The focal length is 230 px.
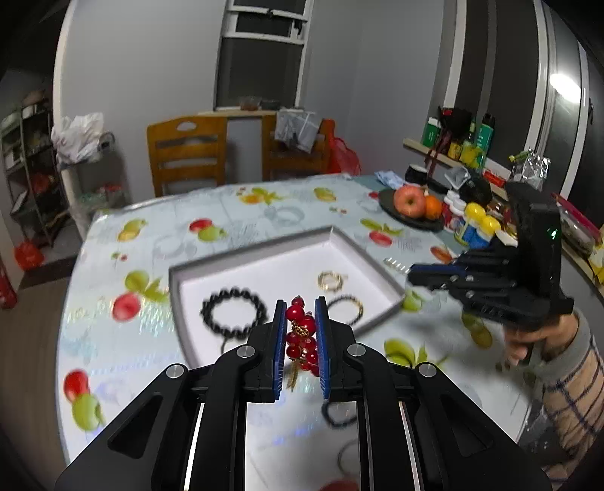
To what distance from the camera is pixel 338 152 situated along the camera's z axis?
1.248 meters

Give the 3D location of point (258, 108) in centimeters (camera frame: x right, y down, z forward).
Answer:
(-25.1, -80.6, 113.5)

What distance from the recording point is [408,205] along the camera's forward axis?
518mm

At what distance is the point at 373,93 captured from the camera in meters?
1.134

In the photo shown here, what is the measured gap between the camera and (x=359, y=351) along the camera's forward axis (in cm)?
7.2

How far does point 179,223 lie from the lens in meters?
0.439

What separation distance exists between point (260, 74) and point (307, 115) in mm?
404

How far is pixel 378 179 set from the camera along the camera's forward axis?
806mm

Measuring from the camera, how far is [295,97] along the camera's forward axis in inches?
49.11

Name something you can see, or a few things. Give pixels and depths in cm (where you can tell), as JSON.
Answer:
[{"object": "thin dark bracelet", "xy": [348, 308]}, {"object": "red bead bracelet", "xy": [299, 336]}, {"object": "black bead bracelet", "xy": [232, 309]}, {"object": "orange", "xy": [433, 207], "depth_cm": 54.0}, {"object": "gold bracelet", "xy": [330, 281]}, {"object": "grey-rimmed white tray", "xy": [362, 260], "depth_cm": 38.1}]

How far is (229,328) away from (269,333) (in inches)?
8.31

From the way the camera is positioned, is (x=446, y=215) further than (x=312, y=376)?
Yes

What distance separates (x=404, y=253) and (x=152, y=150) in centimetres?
115.3

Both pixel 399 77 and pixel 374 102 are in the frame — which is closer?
pixel 399 77

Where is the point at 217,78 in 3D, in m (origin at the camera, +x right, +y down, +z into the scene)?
(-0.473, -0.956, 0.976)

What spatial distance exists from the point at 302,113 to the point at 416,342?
4.044ft

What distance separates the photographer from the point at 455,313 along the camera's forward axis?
32.9 cm
